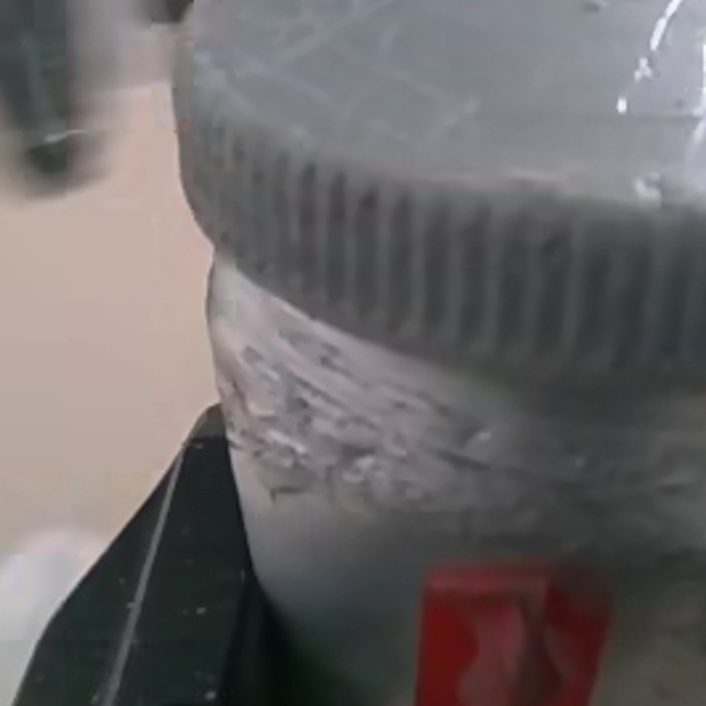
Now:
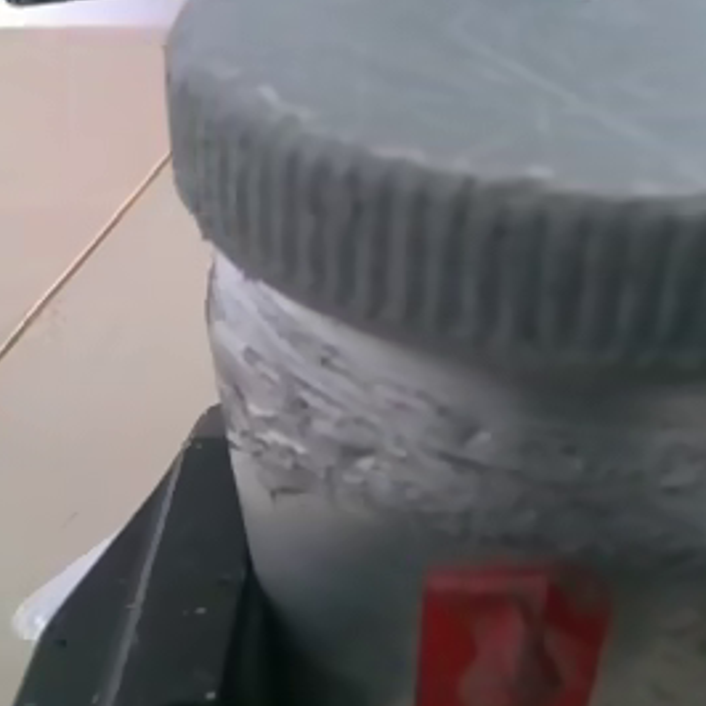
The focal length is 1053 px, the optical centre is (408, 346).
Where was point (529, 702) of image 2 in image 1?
on the gripper
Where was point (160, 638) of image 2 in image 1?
on the gripper
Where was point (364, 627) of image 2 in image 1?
on the gripper
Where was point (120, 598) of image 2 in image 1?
on the gripper
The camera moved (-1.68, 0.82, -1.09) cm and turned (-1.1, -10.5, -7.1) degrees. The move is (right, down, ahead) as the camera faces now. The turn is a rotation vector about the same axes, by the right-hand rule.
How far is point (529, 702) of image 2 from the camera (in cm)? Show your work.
Same point in image 1: it moves with the camera, so can't triangulate
Depth ≈ 5.9 cm
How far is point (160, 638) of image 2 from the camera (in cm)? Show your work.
Same point in image 1: it moves with the camera, so can't triangulate
Depth ≈ 6.2 cm
